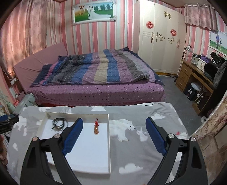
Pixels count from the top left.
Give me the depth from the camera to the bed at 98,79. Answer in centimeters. 105.9 cm
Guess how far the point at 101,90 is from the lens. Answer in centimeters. 99.8 cm
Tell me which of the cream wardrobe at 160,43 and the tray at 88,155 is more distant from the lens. the cream wardrobe
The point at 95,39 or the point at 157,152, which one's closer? the point at 157,152
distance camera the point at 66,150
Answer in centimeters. 6.0 cm
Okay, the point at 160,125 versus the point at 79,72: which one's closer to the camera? the point at 160,125
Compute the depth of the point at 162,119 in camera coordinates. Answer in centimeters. 36.3 cm
